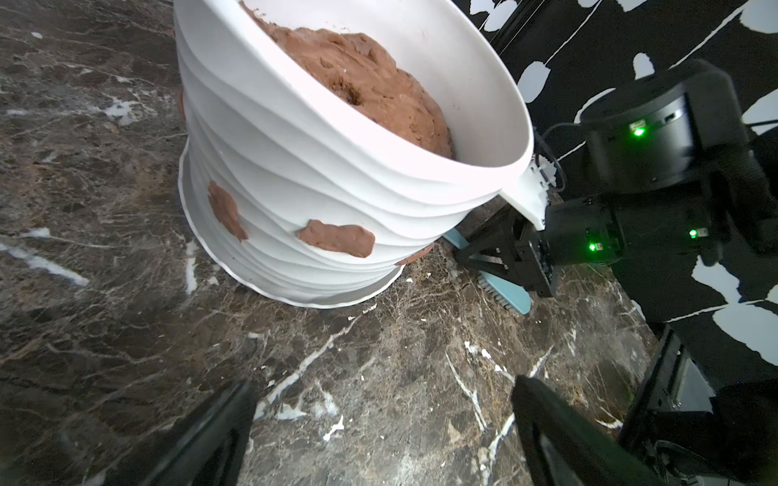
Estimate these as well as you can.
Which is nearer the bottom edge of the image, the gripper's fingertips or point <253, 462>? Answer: point <253, 462>
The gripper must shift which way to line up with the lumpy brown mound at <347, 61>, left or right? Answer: left
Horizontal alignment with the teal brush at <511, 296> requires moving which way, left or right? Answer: right
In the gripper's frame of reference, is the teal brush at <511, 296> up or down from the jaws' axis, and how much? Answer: down: 5.2 in
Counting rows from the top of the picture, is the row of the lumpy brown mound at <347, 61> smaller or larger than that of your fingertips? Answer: smaller
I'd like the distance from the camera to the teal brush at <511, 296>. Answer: 13.6 in
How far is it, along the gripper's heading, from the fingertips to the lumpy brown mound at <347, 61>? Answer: 7.0 in
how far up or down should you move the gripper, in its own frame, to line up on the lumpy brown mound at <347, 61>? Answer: up: 4.1 in
